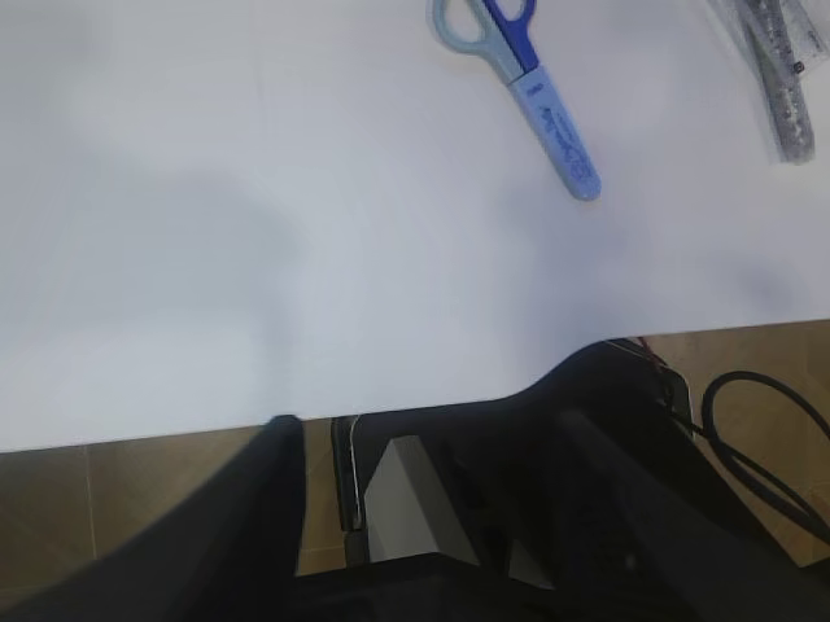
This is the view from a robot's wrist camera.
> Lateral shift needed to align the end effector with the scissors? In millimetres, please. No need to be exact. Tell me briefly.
Roughly 39 mm right.
